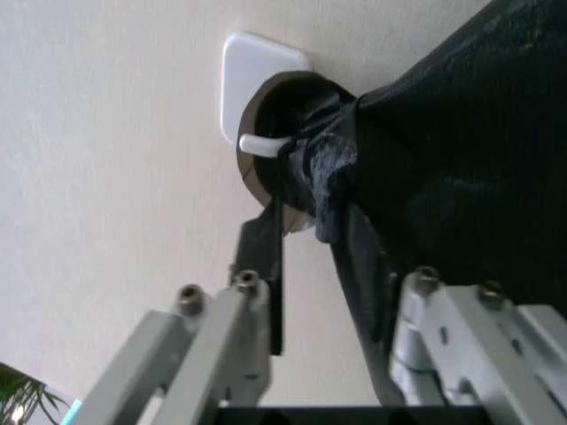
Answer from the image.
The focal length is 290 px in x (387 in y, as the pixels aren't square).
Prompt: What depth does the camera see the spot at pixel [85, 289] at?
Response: around 32.5 cm

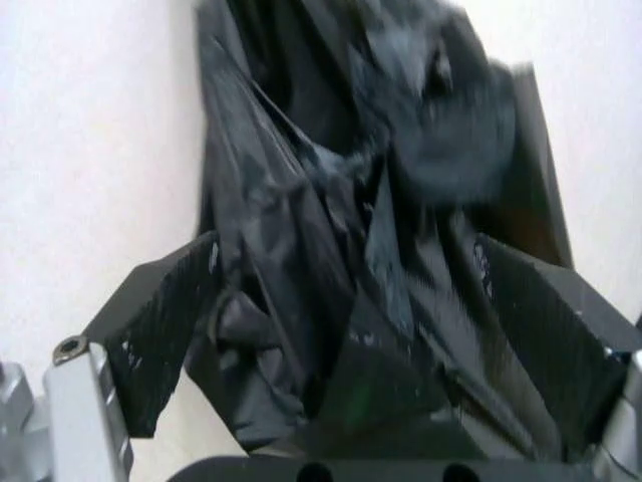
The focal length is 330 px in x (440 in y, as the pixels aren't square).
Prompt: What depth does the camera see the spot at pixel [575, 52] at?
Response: around 39.5 cm

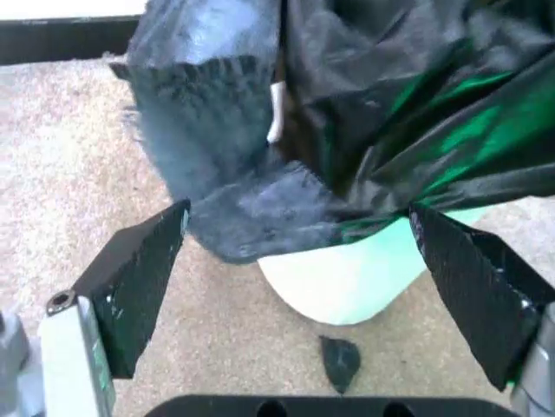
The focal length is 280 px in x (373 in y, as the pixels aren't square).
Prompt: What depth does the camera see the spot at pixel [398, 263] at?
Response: around 22.5 cm

